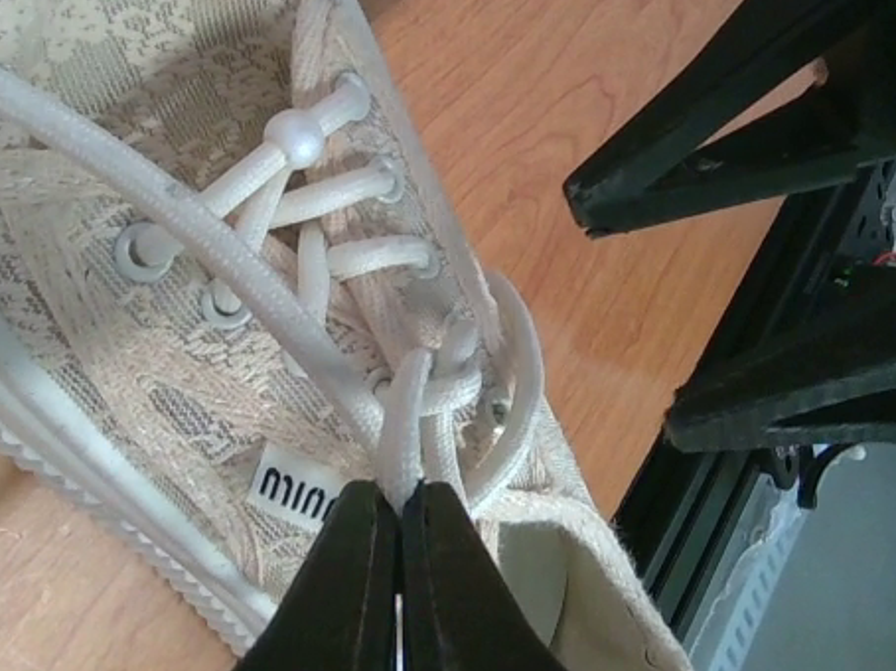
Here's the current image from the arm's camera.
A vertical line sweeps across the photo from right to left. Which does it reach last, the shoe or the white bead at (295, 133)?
the shoe
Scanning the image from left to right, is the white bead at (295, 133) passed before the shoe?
no
